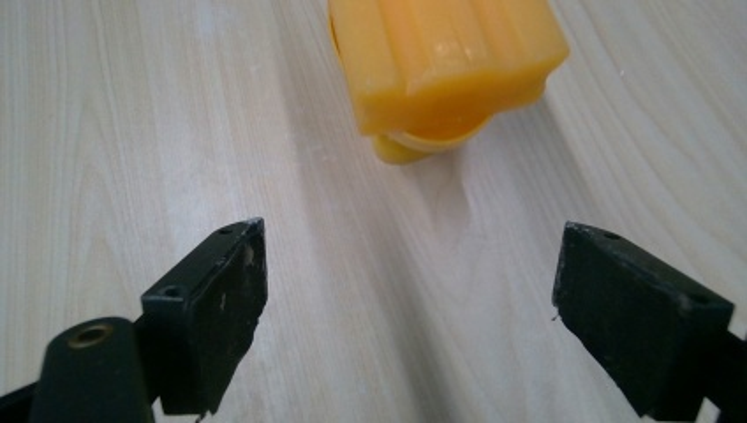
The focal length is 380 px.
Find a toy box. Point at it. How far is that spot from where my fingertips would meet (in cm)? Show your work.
Where the fingertips would meet: pixel (402, 240), depth ≈ 11.2 cm
Toy box: pixel (444, 67), depth ≈ 11.9 cm
Forward = object depth - fingertip depth = 11.9 - 11.2 = 0.7 cm
Right of the fingertips ≈ 1.4 cm
Down from the fingertips ≈ -5.3 cm
Straight-line distance = √(forward² + right² + down²) = √(0.7² + 1.4² + (-5.3)²) = 5.5 cm
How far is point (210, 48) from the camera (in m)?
0.231
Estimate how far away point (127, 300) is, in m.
0.185
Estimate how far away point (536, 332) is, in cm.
17.6
